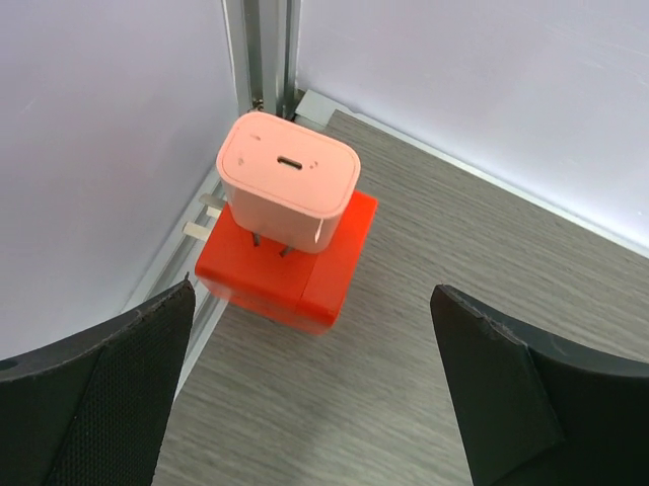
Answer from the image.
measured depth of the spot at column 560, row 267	23.9 cm.
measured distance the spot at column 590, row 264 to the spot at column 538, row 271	3.6 cm.
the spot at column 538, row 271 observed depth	23.7 cm.
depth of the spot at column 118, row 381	9.2 cm.
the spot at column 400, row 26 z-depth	19.1 cm.
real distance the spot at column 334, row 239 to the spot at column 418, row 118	11.6 cm.
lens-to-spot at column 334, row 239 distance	16.3 cm.
